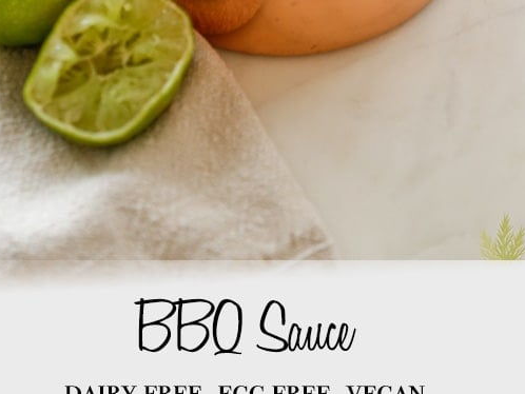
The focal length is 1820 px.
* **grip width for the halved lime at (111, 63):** 52 millimetres
